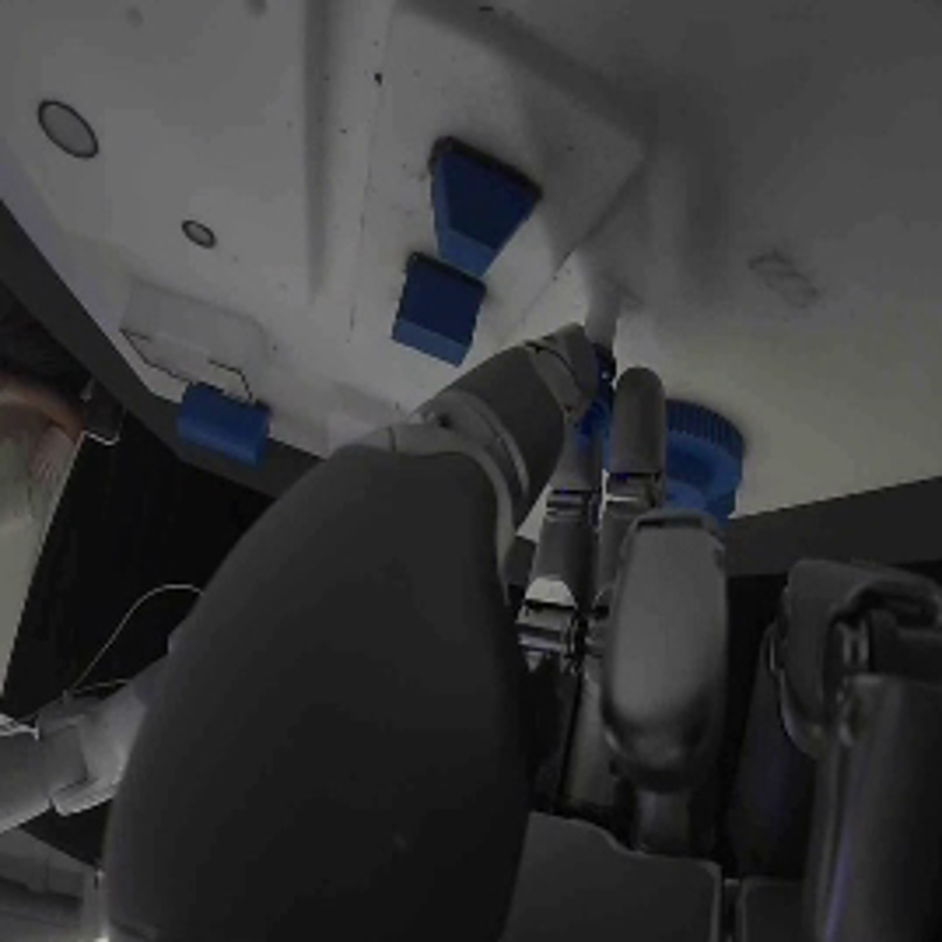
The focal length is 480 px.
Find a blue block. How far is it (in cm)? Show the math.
Position in the image: (481, 204)
Edges: (445, 258), (492, 164)
Apparent size = sqrt((492 - 445)**2 + (258 - 164)**2) = 105 px
True size ~ 1.8 cm
Distance from the camera = focal length * true size / apparent size = 480 * 1.8 / 105 = 8.2 cm
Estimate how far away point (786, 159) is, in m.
0.066
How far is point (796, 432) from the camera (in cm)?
13.6
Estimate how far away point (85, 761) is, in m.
0.435
